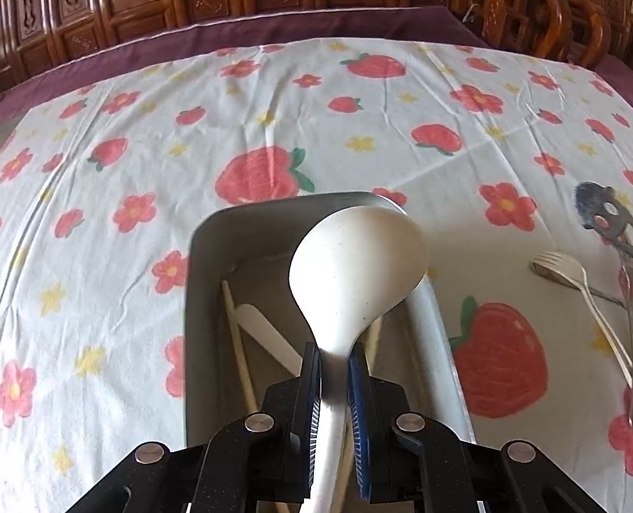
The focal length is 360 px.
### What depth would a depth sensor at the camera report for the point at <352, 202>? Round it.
21cm

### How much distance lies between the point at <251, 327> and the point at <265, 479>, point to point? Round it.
15cm

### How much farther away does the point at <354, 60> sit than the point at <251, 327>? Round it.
21cm

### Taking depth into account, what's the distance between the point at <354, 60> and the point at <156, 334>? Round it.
40cm

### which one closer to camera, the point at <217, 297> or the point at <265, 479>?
The point at <265, 479>

